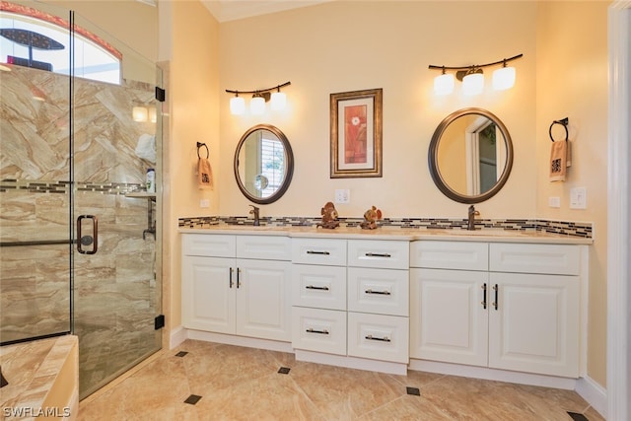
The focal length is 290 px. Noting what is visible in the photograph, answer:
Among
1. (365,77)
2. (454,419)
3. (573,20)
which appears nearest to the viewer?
(454,419)

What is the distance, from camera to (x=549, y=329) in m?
1.75

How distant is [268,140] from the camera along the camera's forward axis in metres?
2.83

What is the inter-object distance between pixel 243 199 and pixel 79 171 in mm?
1318

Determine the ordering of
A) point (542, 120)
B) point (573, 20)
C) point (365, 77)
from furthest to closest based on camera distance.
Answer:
point (365, 77) → point (542, 120) → point (573, 20)

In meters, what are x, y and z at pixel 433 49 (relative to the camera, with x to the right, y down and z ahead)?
(1.01, -1.38, 2.45)

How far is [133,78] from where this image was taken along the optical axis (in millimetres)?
2436

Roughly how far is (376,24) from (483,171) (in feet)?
5.25

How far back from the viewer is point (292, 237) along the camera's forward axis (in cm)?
213

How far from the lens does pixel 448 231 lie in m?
2.32

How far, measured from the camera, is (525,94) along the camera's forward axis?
2277 mm

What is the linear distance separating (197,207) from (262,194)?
2.01ft

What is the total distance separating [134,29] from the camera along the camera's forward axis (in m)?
2.85

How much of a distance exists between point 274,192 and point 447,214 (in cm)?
157

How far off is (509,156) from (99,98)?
11.3 feet

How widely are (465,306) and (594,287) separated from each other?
0.69 metres

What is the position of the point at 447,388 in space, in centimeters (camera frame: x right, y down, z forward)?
(82, 112, 179)

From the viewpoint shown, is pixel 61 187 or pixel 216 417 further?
pixel 61 187

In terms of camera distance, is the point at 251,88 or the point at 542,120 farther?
the point at 251,88

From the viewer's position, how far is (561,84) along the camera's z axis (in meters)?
1.97

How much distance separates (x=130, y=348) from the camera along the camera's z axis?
7.15ft

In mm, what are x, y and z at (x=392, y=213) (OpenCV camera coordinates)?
(683, 26, 2523)

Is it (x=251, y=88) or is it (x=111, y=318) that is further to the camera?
(x=251, y=88)
